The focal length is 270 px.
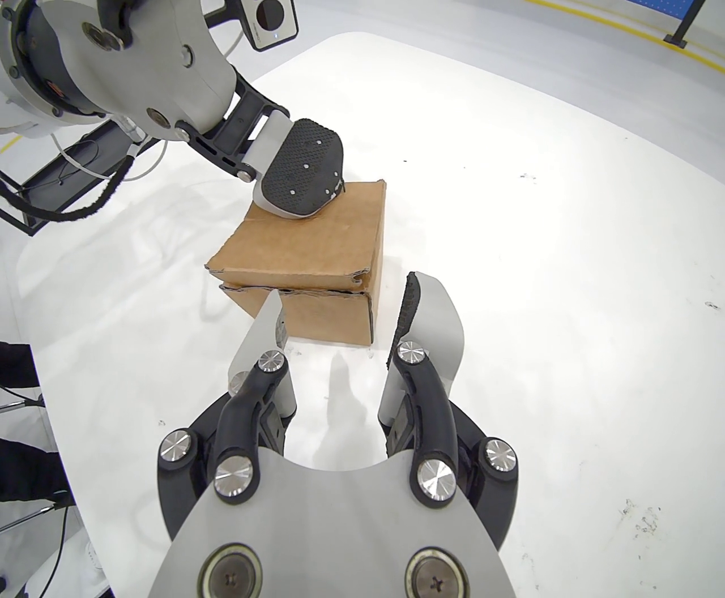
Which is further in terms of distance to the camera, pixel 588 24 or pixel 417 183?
pixel 588 24

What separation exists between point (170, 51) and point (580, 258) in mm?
284

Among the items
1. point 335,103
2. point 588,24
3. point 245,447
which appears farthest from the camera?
point 588,24

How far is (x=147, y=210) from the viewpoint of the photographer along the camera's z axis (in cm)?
29.4

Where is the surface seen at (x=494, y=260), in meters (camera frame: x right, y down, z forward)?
(0.117, -0.022, 0.213)

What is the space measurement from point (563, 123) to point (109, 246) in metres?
0.500

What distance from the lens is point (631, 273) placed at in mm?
192

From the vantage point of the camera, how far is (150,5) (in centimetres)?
8.7

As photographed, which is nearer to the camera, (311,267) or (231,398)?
(231,398)

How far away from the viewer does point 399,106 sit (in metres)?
0.312

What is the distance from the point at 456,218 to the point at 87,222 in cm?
39.9

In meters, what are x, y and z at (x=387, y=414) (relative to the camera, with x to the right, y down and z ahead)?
(0.013, 0.042, 0.090)

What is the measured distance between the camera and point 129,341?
0.227m

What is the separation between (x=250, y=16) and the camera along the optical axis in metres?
0.156

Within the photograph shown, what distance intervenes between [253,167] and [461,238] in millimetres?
170

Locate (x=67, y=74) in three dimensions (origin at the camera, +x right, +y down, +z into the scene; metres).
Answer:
(-0.129, -0.100, 0.112)

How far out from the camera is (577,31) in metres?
1.430

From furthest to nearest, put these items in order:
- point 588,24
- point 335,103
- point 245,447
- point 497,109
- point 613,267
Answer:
point 588,24 > point 335,103 > point 497,109 > point 613,267 > point 245,447

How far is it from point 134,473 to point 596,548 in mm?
295

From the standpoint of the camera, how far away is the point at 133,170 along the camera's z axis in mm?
329

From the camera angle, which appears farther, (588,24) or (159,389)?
(588,24)

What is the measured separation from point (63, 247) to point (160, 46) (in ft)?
1.026

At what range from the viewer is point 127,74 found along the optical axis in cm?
10.6
